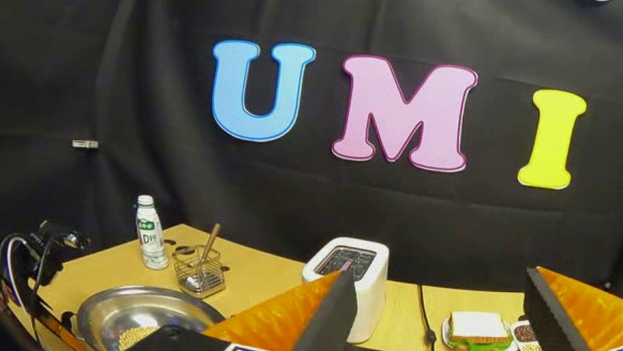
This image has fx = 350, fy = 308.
| Distance (the sandwich located at column 482, row 334, the spot at column 472, row 37) | 824 mm |
| Distance (the spot at column 533, row 349, the spot at column 316, row 32) | 1016 mm |
| Distance (the spot at column 279, row 1, the spot at column 575, row 107) | 948 mm |
| Distance (the spot at column 238, row 28, the spot at column 388, row 75) | 497 mm |
| the sandwich located at column 482, row 334 range from camera | 502 mm |
